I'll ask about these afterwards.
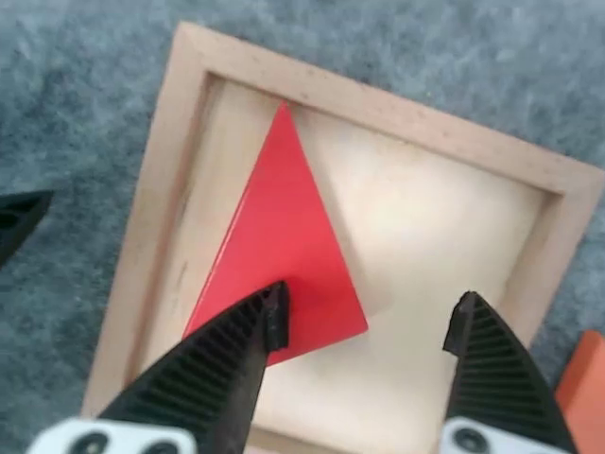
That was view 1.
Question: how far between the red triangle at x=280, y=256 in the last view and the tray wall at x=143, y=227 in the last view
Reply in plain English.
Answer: Somewhere around 41 mm.

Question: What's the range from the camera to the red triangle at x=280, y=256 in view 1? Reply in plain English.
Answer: It's roughly 128 mm from the lens.

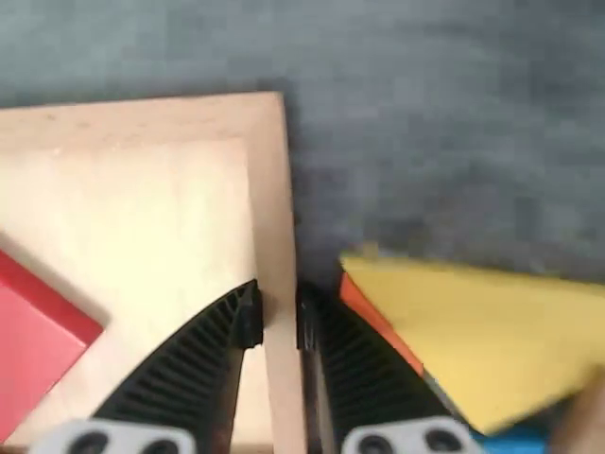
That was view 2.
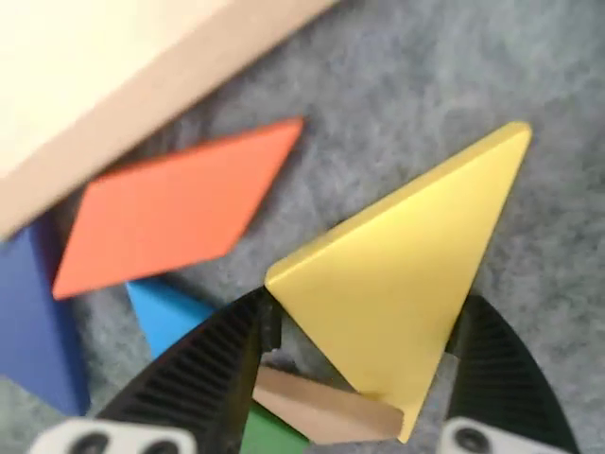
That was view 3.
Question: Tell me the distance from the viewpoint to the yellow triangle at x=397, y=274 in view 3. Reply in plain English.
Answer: It's about 111 mm away.

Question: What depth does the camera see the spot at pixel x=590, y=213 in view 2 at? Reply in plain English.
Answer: 113 mm or so.

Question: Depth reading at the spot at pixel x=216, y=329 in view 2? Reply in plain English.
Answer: I'd say 103 mm.

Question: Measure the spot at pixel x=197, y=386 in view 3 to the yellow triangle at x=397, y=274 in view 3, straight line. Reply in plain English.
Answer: roughly 56 mm

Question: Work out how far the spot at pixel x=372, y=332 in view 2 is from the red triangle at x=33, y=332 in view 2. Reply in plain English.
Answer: It's about 99 mm.

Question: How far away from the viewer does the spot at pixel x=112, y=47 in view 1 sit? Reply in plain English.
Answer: The spot at pixel x=112, y=47 in view 1 sits about 121 mm away.

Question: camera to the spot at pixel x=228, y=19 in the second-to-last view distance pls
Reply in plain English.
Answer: The spot at pixel x=228, y=19 in the second-to-last view sits about 102 mm away.

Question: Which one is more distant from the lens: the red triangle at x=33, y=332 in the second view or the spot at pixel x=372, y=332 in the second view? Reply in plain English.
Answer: That would be the red triangle at x=33, y=332 in the second view.

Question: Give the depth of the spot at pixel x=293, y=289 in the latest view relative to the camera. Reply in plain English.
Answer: That's 113 mm.

